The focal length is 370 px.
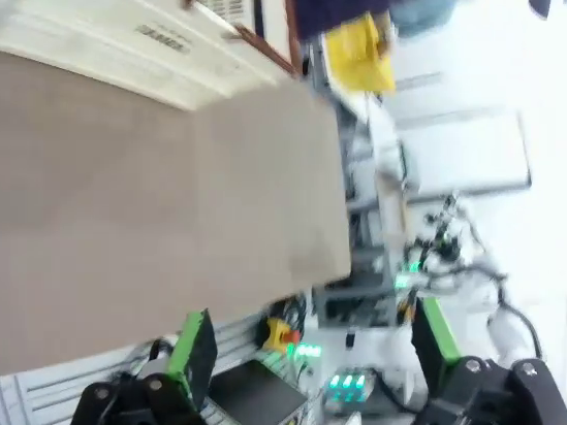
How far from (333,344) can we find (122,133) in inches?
34.22

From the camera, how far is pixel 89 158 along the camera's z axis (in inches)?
16.50

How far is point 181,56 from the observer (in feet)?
1.357

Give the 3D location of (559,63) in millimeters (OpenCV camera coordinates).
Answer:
(3565, -1949, 3622)

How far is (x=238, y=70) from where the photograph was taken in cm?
47.5

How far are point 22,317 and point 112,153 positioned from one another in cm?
23.9

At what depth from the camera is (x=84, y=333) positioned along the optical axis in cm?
37.9

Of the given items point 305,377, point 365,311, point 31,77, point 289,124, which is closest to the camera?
point 31,77

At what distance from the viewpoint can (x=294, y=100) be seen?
1.013 m

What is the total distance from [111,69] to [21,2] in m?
0.175

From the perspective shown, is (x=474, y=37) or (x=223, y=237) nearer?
(x=223, y=237)

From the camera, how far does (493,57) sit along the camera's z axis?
13.430 feet

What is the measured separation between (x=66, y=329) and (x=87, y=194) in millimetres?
163

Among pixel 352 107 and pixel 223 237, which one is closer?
pixel 223 237

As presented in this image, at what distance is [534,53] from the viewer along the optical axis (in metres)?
3.794

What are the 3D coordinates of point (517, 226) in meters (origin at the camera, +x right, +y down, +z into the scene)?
(2.874, 0.171, 3.962)

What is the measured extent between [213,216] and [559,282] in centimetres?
468.9

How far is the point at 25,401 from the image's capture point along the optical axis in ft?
1.277

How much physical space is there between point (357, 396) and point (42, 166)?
9.386 ft

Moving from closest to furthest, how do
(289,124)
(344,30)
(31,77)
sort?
(31,77)
(289,124)
(344,30)

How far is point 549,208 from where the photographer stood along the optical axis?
12.292 feet

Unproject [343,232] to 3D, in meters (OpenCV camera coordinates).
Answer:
(0.203, 0.068, 1.252)

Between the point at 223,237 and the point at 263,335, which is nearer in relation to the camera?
the point at 223,237
